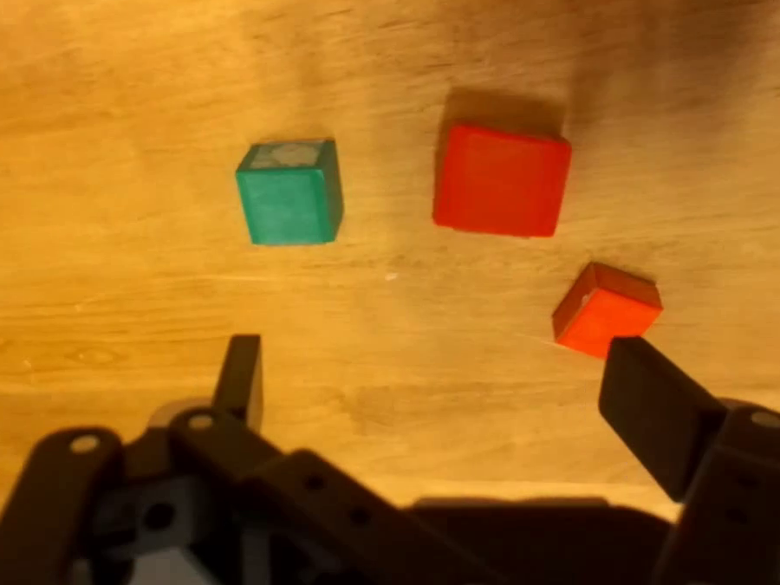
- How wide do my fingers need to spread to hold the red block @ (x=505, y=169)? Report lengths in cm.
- 4.0 cm.
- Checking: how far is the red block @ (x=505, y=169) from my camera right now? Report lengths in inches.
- 8.1 in.
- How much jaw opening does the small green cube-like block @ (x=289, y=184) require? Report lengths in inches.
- 1.5 in.
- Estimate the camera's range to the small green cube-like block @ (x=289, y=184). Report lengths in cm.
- 23.1 cm.
